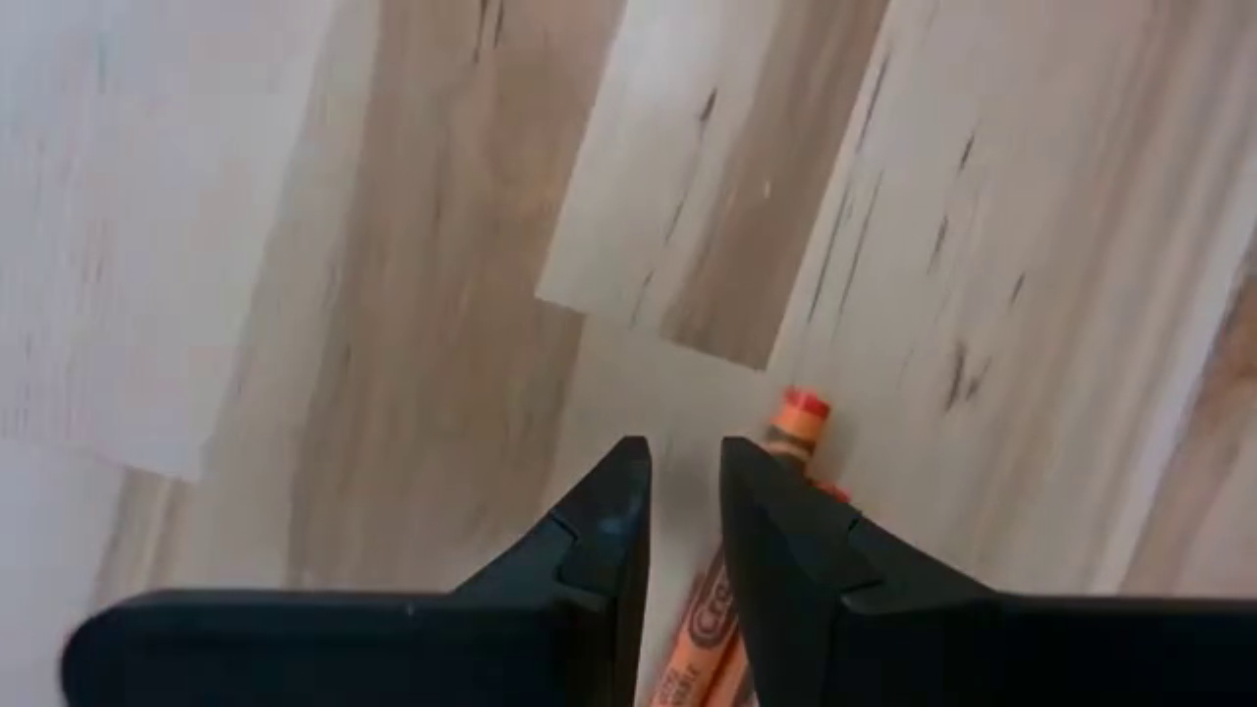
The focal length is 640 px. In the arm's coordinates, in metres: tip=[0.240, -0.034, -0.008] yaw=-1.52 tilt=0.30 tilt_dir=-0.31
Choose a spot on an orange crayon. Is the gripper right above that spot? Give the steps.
Orange crayon: at (786, 423)
Going straight down, the gripper lands at: (682, 459)
Offset right in the image ~ 0.018 m
Offset up in the image ~ 0.007 m
Image right, in the arm's axes = (cos(yaw), sin(yaw)) = (cos(-1.52), sin(-1.52)) = (0.051, -0.999)
Image up, in the arm's axes = (-sin(yaw), cos(yaw)) = (0.999, 0.051)
Move = offset right * image right + offset up * image up = 0.018 * (0.051, -0.999) + 0.007 * (0.999, 0.051) = (0.008, -0.018) m
Goal = tip + move = (0.240, -0.034) + (0.008, -0.018) = (0.248, -0.052) m
Distance to move = sqrt(0.008**2 + (-0.018)**2) = 0.01970 m
Lined up (within 0.02 m)? 0.01970 < 0.02, so yes
